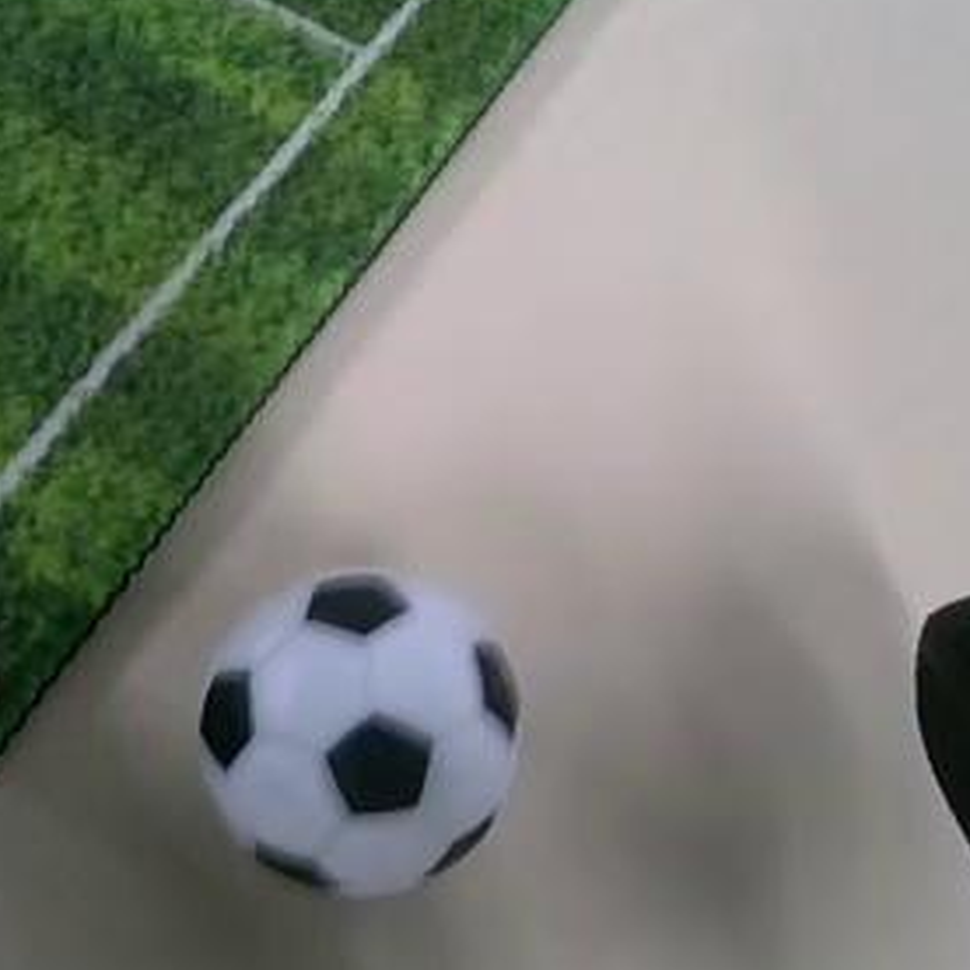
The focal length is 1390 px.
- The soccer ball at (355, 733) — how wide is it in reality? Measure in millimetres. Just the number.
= 22
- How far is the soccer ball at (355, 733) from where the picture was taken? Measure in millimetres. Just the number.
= 92
